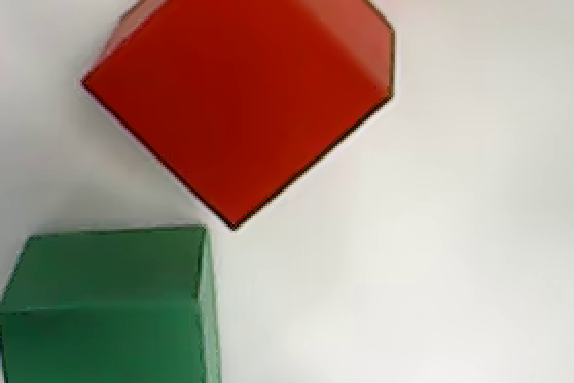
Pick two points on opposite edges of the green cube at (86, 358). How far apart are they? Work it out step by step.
True span ≈ 2.1 cm
Opposite edges: (3, 363), (216, 351)
Span in the image = √((216 − 3)² + (363 − 351)²) = 213 px
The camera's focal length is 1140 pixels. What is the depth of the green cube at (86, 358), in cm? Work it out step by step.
Depth = focal length × true span / span in the image = 1140 × 2.1 / 213 = 11.2 cm
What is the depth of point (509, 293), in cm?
12.0
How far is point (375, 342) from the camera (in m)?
0.12
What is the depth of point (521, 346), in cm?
12.2
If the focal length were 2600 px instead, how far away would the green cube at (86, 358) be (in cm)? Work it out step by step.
Depth = focal length × true span / span in the image = 2600 × 2.1 / 213 = 25.6 cm
